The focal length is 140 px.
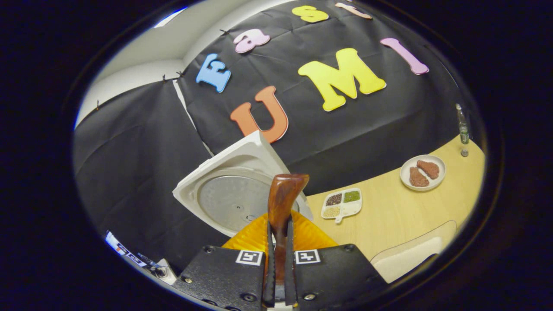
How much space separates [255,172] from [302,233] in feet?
0.387

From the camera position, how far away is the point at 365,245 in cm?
24.7

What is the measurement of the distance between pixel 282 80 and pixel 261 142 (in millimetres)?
630

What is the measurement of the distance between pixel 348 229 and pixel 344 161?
387 millimetres

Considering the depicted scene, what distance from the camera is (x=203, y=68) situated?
27.25 inches

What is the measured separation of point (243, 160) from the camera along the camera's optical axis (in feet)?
0.598

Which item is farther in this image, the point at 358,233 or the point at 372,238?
the point at 358,233

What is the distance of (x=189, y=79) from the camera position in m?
0.756

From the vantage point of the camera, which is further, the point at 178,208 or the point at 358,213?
the point at 178,208

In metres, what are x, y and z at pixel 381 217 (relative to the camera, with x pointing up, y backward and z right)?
(-0.212, -0.308, 0.329)

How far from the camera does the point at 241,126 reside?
0.771 m

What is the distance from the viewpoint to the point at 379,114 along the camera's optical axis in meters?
0.484

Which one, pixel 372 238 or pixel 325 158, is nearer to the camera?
pixel 372 238

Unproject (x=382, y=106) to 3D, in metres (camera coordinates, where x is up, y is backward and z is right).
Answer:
(0.278, -0.462, 0.485)

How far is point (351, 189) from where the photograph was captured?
0.538 meters

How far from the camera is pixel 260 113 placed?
709 millimetres

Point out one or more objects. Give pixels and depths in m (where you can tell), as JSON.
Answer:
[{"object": "lid", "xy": [233, 196], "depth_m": 0.216}, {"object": "clear rice container", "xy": [410, 259]}, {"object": "bottle", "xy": [462, 127]}, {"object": "spoon handle", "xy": [283, 198], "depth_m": 0.108}]

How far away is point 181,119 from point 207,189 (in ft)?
2.723
